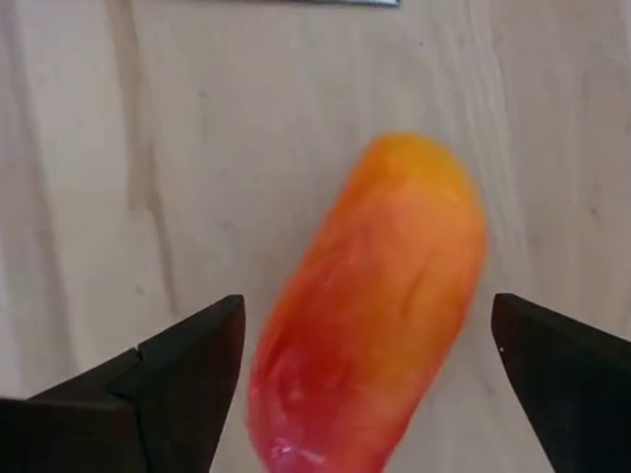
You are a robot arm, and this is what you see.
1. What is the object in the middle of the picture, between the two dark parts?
It is a shiny, elongated orange-red object that looks like a toy fruit.
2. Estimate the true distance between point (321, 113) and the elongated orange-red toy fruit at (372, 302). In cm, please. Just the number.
8.5
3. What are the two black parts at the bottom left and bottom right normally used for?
They are normally used for grasping and holding objects.
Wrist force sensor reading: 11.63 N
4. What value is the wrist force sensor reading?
The wrist force sensor reads 11.63 N.
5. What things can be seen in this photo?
Orange-red fruit-like object, black gripper jaws, wooden surface, edge of a metallic object
